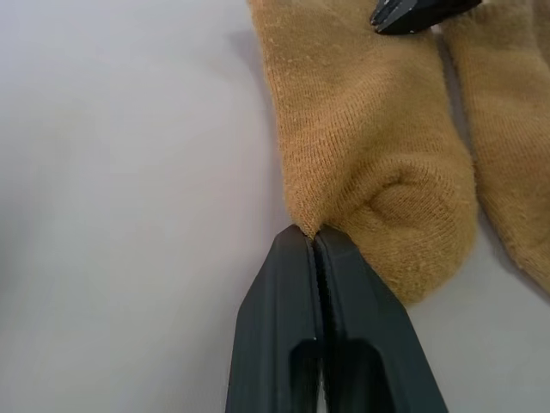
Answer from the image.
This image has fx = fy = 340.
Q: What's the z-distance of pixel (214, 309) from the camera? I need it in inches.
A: Approximately 3.5 in.
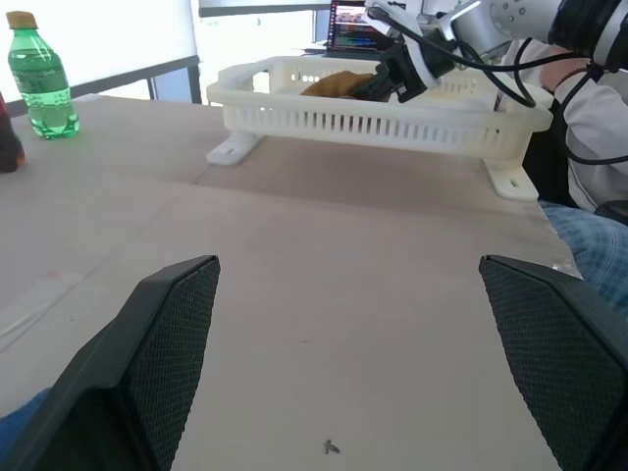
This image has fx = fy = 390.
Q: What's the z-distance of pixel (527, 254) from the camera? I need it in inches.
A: Approximately 13.2 in.
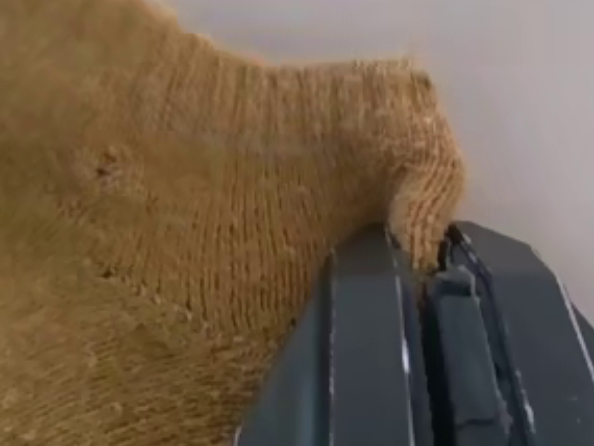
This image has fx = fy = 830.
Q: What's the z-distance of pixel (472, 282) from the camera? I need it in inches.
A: Approximately 3.1 in.
